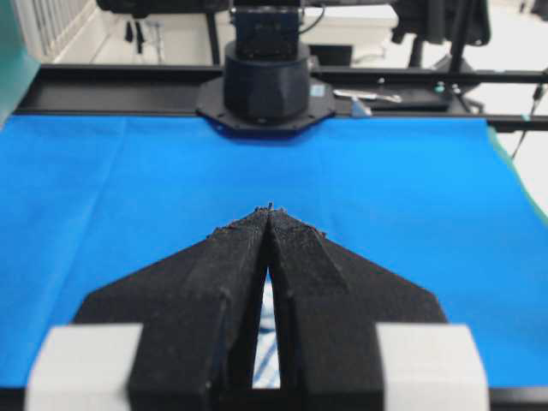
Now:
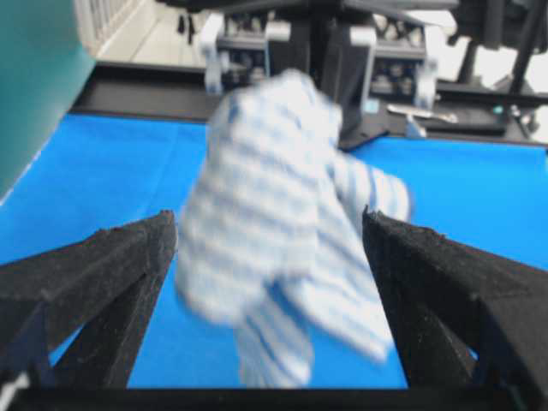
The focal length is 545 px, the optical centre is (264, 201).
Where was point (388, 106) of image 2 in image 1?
[334, 91]
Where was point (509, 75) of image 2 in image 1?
[448, 55]
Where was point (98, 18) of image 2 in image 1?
[45, 35]
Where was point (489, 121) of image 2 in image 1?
[432, 99]
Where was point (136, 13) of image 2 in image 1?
[85, 28]
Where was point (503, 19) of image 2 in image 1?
[444, 13]
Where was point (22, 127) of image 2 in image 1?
out of view
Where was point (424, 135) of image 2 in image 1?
[369, 114]
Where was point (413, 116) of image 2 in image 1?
[359, 99]
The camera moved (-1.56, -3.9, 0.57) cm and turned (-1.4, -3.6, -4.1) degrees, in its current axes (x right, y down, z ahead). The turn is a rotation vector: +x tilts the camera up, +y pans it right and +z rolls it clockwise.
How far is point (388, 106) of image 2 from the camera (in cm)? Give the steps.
Match in image 1: (334, 91)
Lens distortion: small
Corrected for the turn = (334, 91) rotated by (1.4, 3.6, 4.1) degrees = (378, 82)
Disparity in y = 82 − 106 = -24 px
Pixels from centre = 82 − 201 = -119 px
Depth = (focal length × move down − pixels from centre × move ahead) / disparity = (545 × (-3.9) − (-119) × 0.57) / (-24) = (-2125.5 − (-67.83)) / (-24) = -2057.67 / (-24) = 85.7 cm
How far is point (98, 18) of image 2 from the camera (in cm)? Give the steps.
Match in image 1: (45, 35)
Lens distortion: small
Corrected for the turn = (45, 35) rotated by (1.4, 3.6, 4.1) degrees = (95, 10)
Disparity in y = 10 − 18 = -8 px, too small to triangulate
Depth by eye ≈ 251.6 cm
